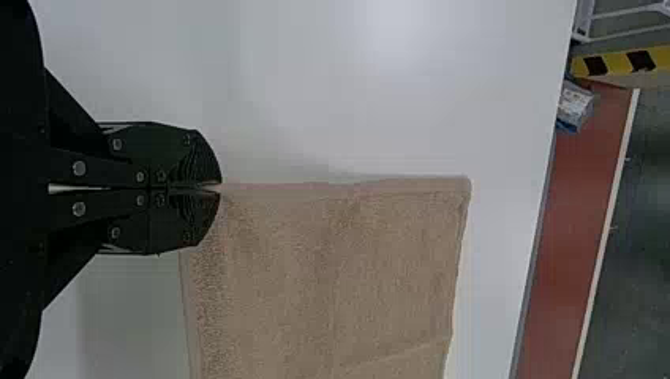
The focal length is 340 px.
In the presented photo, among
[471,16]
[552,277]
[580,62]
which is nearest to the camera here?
[471,16]

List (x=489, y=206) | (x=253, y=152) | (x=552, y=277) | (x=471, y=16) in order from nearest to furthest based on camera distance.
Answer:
(x=253, y=152) → (x=471, y=16) → (x=489, y=206) → (x=552, y=277)

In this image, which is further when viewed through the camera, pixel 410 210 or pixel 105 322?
pixel 410 210

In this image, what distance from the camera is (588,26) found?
172.8 centimetres

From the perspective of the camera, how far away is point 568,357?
102.24 inches

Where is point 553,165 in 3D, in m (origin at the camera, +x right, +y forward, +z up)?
(1.268, 1.968, 0.135)

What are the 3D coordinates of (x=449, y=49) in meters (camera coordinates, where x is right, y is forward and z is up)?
(0.117, 0.349, 0.142)

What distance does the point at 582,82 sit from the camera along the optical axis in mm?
1975

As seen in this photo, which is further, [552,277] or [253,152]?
[552,277]

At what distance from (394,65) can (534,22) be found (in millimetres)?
217

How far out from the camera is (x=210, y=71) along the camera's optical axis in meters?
0.247

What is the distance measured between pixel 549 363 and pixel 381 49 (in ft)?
9.719

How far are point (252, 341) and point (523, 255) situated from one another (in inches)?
15.47

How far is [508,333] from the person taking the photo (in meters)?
0.507

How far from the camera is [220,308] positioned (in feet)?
0.920

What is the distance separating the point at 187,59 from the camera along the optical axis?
23.8 cm

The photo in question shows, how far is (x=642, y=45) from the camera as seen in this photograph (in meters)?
1.579

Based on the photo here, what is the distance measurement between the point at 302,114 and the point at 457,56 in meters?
0.186

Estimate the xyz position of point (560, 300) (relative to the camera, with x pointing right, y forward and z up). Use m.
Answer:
(1.556, 2.343, -0.780)

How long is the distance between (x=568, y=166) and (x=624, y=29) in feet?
2.516

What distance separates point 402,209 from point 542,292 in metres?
2.323

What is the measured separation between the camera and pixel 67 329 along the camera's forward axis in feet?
0.763
